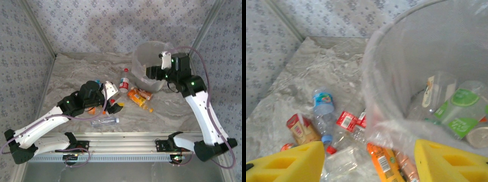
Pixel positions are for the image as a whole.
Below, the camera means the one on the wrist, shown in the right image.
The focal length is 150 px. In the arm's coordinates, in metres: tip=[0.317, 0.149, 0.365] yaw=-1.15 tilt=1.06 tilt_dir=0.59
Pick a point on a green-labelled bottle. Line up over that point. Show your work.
Green-labelled bottle: at (461, 110)
Going straight down, the gripper lands at: (407, 176)
Error right in the image ≈ 0.117 m
Error up in the image ≈ 0.091 m
Image right, in the arm's axes = (cos(yaw), sin(yaw)) = (cos(-1.15), sin(-1.15)) = (0.408, -0.913)
Image up, in the arm's axes = (-sin(yaw), cos(yaw)) = (0.913, 0.408)
Move = error right × image right + error up × image up = 0.117 × (0.408, -0.913) + 0.091 × (0.913, 0.408) = (0.131, -0.070) m
New position = tip + move = (0.317, 0.149) + (0.131, -0.070) = (0.448, 0.079) m
Length of the move = √(0.131² + (-0.070)²) = 0.149 m
Lined up before the move (within 0.02 m)? 0.149 ≥ 0.02, so no
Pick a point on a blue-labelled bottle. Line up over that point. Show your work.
Blue-labelled bottle: at (323, 103)
Going straight down, the gripper lands at: (407, 176)
Error right in the image ≈ -0.237 m
Error up in the image ≈ 0.219 m
Image right, in the arm's axes = (cos(yaw), sin(yaw)) = (cos(-1.15), sin(-1.15)) = (0.408, -0.913)
Image up, in the arm's axes = (-sin(yaw), cos(yaw)) = (0.913, 0.408)
Move = error right × image right + error up × image up = -0.237 × (0.408, -0.913) + 0.219 × (0.913, 0.408) = (0.103, 0.306) m
New position = tip + move = (0.317, 0.149) + (0.103, 0.306) = (0.420, 0.455) m
Length of the move = √(0.103² + 0.306²) = 0.323 m
Lined up before the move (within 0.02 m)? 0.323 ≥ 0.02, so no
